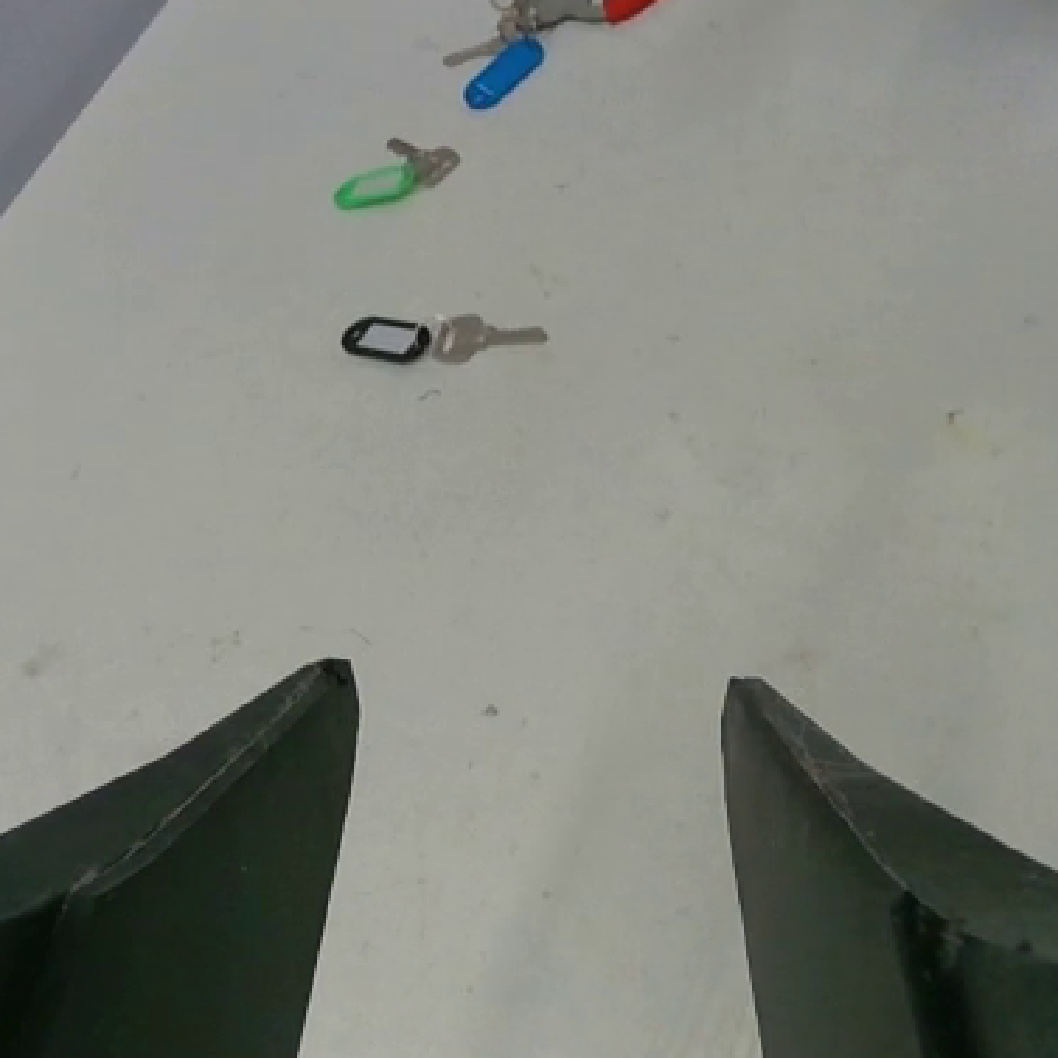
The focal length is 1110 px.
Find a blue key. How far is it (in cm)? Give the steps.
Pixel: (523, 54)
Edges: (469, 105), (538, 43)
Apparent size = sqrt((538 - 469)**2 + (105 - 43)**2) = 93 px
Physical size ~ 4.8 cm
Distance from the camera = focal length * physical size / apparent size = 1110 * 4.8 / 93 = 57.3 cm
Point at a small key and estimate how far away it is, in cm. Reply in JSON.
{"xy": [458, 335], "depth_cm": 48.4}
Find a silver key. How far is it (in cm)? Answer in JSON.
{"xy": [436, 164], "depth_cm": 54.5}
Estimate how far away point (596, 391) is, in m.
0.441
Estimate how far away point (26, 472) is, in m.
0.546
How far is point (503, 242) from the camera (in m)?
0.503
